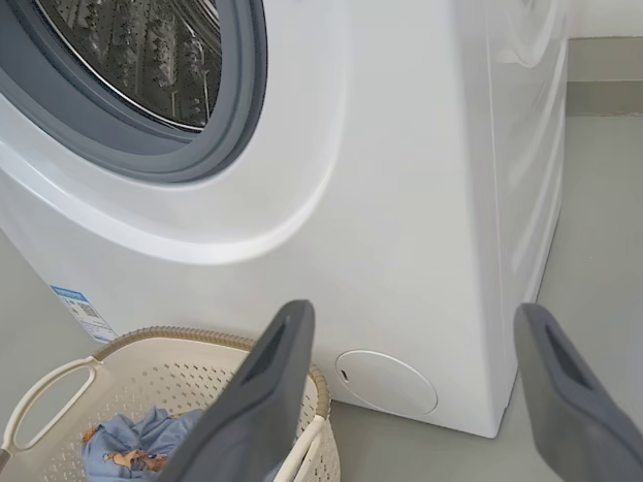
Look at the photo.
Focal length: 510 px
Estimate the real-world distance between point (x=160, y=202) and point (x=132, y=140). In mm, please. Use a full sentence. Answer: Between point (x=160, y=202) and point (x=132, y=140), the distance is 58 mm.
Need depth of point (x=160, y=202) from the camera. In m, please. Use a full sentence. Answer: Point (x=160, y=202) is at a depth of 0.481 m.
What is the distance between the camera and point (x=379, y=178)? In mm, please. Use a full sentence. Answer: Seen from the camera, point (x=379, y=178) lies at a depth of 319 mm.
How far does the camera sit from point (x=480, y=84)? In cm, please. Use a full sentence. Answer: In camera coordinates, point (x=480, y=84) has a depth of 27.8 cm.
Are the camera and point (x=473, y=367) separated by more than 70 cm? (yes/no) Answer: no
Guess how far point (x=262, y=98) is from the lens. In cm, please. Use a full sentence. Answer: The depth of point (x=262, y=98) is 35.0 cm.
